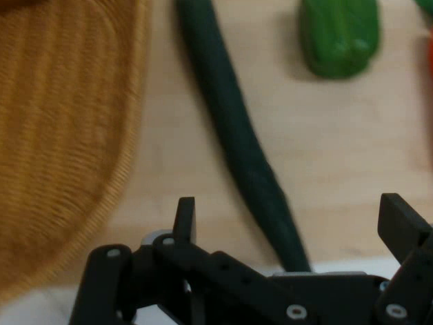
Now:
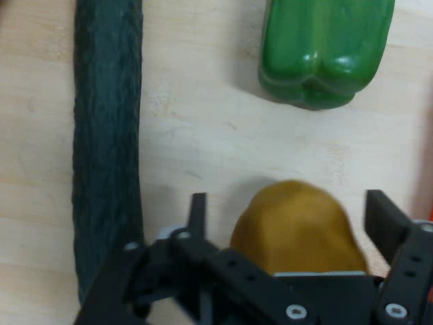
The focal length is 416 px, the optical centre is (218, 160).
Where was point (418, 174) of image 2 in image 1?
[421, 101]
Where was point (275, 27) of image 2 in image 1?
[318, 35]
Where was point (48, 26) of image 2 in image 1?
[168, 73]
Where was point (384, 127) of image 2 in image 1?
[391, 79]
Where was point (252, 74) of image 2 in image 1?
[301, 68]
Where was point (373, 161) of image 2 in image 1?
[391, 101]
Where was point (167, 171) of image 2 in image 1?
[269, 138]
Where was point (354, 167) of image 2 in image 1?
[380, 107]
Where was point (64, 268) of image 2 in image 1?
[228, 207]
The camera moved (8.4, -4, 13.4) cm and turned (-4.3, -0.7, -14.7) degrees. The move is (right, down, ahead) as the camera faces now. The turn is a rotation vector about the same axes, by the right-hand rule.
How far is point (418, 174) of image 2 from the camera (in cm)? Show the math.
Same point in image 1: (421, 101)
Lens distortion: small
Without the rotation = (421, 101) rotated by (4.3, 0.7, 14.7) degrees = (442, 124)
Parallax in y = 124 - 174 = -50 px
Pixels from centre = 124 - 160 = -36 px
Depth = (focal length * move down - pixels from centre * move ahead) / parallax = (416 * (-4) - (-36) * 13.4) / (-50) = (-1664 - (-482.4)) / (-50) = -1181.6 / (-50) = 23.6 cm
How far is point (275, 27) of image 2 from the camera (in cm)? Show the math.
Same point in image 1: (318, 35)
Lens distortion: small
Without the rotation = (318, 35) rotated by (4.3, 0.7, 14.7) degrees = (359, 31)
Parallax in x = 359 - 275 = 84 px
Pixels from centre = 359 - 218 = 141 px
Depth = (focal length * move right - pixels from centre * move ahead) / parallax = (416 * 8.4 - 141 * 13.4) / 84 = (3494.4 - 1889.4) / 84 = 1605 / 84 = 19.1 cm
